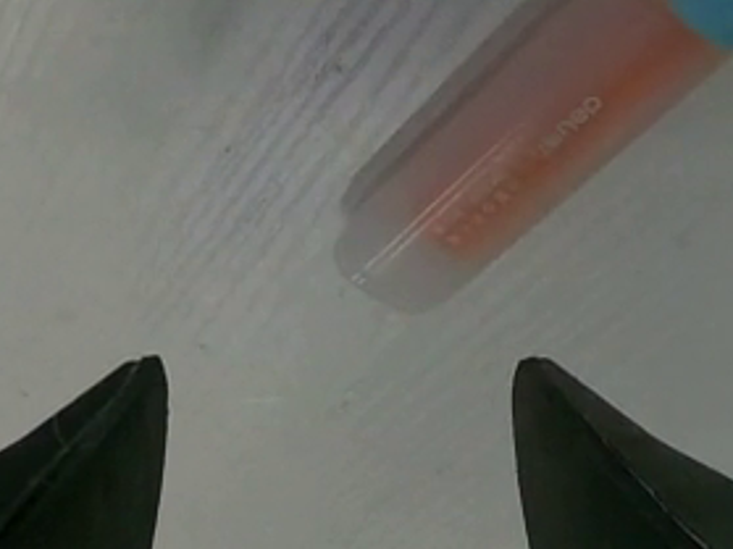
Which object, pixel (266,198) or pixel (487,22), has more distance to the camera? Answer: pixel (266,198)
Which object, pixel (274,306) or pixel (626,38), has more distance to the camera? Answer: pixel (274,306)
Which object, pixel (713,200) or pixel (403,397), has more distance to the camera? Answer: pixel (403,397)
